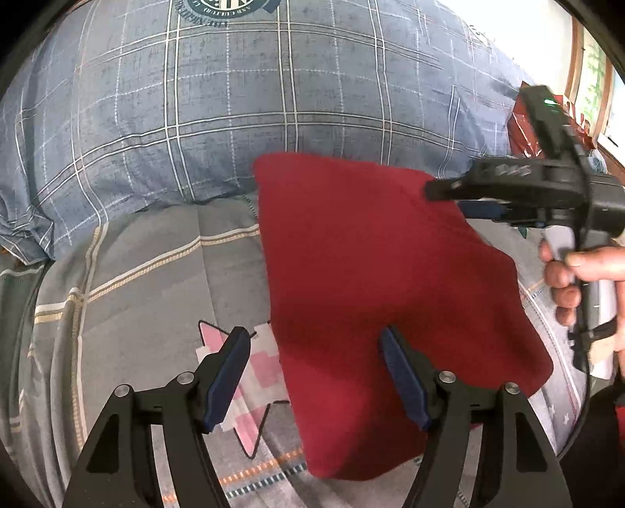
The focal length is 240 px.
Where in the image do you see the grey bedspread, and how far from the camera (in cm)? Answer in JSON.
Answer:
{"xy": [137, 274], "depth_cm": 21.2}

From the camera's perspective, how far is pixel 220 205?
303 mm

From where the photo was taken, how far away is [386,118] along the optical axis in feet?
1.006

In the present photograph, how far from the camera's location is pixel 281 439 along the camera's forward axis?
4.61 inches

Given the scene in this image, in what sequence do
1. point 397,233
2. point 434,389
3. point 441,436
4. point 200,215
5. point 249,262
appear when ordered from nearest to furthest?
point 441,436 → point 434,389 → point 397,233 → point 249,262 → point 200,215

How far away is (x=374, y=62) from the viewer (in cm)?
27.0

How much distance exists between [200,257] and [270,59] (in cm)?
27.1

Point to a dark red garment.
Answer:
[371, 274]

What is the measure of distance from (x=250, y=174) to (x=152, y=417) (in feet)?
0.966

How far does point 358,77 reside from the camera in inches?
10.89

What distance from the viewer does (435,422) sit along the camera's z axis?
5.8cm

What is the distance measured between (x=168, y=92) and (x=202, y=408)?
344 mm

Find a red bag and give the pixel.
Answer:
(524, 125)

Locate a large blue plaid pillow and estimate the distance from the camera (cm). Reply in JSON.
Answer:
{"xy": [234, 98], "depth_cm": 25.5}

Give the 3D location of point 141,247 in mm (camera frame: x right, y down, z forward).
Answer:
(-195, -14, 240)

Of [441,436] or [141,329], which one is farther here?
[141,329]

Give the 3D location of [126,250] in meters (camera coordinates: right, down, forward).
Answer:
(-0.218, -0.011, 0.235)

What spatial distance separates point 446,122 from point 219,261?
0.405 m

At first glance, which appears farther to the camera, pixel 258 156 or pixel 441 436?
pixel 258 156

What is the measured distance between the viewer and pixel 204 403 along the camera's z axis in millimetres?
66

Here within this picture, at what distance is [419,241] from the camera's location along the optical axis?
16.6 cm
